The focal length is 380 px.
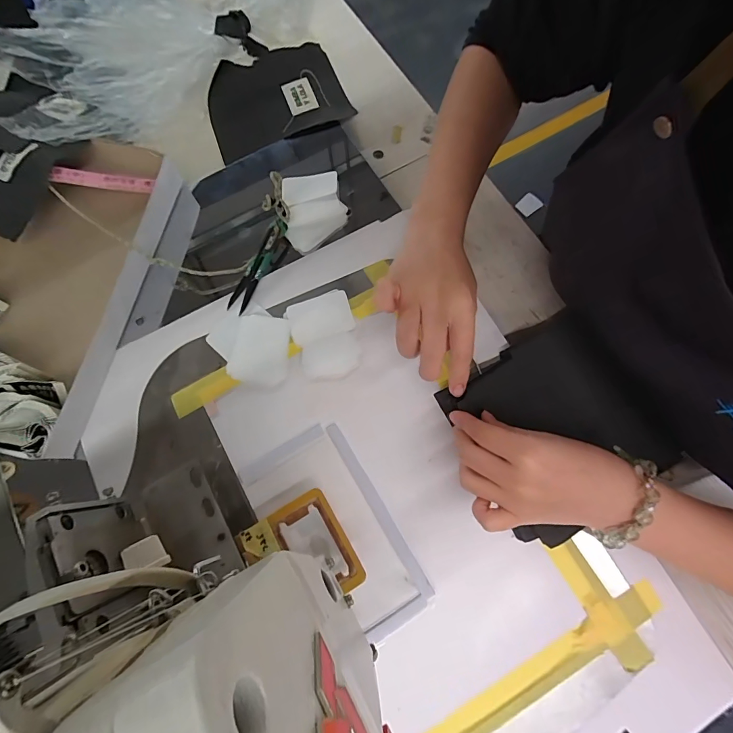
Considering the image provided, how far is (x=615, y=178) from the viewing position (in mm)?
250

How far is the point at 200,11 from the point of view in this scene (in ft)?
1.389

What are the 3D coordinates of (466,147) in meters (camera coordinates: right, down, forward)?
(0.085, -0.187, 0.322)

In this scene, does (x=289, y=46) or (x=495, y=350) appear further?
(x=289, y=46)

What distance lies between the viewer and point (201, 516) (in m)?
0.299

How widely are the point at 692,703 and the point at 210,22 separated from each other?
0.781 metres

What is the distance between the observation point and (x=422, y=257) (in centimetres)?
29.8

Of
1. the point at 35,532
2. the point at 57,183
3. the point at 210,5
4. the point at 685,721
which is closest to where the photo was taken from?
the point at 35,532

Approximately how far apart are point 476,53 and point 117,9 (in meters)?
0.360

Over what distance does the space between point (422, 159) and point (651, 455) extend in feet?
1.267

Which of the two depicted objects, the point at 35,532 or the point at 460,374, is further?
the point at 460,374

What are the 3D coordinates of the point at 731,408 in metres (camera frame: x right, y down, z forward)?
(0.233, 0.026, 0.241)

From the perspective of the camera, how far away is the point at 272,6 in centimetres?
45.6

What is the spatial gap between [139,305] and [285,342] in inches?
5.96

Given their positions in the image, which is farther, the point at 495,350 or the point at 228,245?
the point at 228,245

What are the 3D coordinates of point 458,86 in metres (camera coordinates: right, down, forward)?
(0.081, -0.246, 0.333)

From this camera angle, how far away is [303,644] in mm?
130

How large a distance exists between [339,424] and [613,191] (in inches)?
10.75

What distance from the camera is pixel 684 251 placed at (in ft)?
0.687

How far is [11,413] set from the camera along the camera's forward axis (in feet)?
1.054

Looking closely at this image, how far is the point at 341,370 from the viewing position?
0.359 metres

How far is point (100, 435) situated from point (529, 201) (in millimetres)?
1549

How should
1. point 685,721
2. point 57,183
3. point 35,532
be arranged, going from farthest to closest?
point 57,183 → point 685,721 → point 35,532
